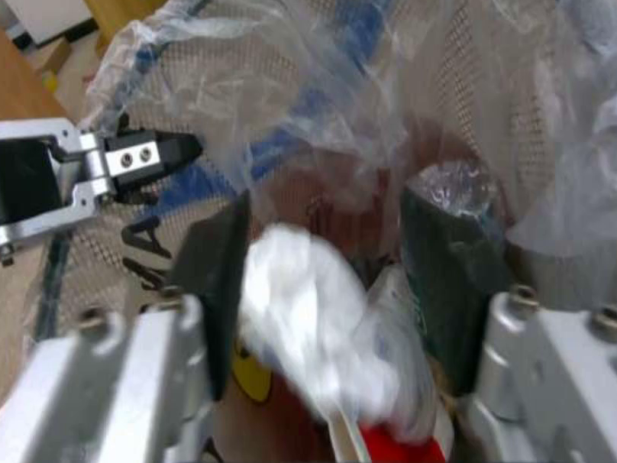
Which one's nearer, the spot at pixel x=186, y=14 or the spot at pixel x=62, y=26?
the spot at pixel x=186, y=14
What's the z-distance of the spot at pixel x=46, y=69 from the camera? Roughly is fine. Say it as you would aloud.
one hundred sixty-two centimetres
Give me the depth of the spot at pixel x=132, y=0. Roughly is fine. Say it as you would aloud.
one hundred twenty-eight centimetres
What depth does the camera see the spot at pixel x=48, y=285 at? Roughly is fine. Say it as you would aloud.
eighteen centimetres
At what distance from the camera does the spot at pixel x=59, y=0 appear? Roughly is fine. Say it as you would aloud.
one hundred seventy centimetres
